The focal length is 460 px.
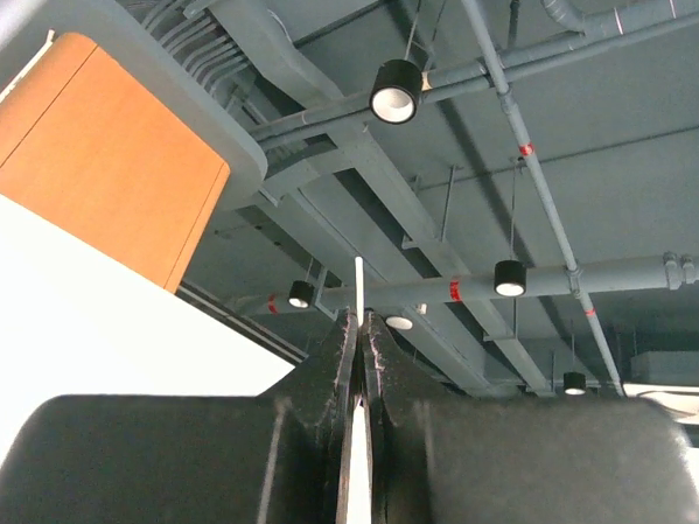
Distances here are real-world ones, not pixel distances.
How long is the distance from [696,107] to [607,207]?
0.75 metres

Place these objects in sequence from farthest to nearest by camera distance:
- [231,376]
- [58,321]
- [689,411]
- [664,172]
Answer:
[689,411]
[664,172]
[231,376]
[58,321]

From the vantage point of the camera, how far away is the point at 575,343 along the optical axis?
4144mm

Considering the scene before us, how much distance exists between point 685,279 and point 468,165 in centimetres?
132.1

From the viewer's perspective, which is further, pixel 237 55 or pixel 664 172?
pixel 664 172

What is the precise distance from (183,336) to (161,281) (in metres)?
1.24

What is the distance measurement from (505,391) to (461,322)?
87.2 centimetres

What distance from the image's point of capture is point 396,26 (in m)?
2.18

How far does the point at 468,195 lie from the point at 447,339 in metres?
1.48

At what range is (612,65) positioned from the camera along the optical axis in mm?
2054

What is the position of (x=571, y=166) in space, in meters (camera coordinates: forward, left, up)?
(2.567, -1.268, 0.547)

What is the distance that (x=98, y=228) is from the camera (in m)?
1.56

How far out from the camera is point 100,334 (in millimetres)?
487

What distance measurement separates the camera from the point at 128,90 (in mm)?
1707

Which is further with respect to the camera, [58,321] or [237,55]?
[237,55]

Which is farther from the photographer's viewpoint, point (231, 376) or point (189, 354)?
point (231, 376)

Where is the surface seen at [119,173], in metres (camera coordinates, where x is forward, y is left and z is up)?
(1.638, 0.819, 0.316)

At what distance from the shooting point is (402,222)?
262.7cm

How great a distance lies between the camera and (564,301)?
3731 mm

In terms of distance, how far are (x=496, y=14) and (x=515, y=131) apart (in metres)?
0.69

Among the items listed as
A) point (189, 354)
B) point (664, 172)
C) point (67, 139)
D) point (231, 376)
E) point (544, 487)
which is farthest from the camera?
point (664, 172)

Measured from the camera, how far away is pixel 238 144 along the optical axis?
1916 millimetres

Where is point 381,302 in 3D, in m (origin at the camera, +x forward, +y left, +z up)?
(3.084, -0.214, -0.276)
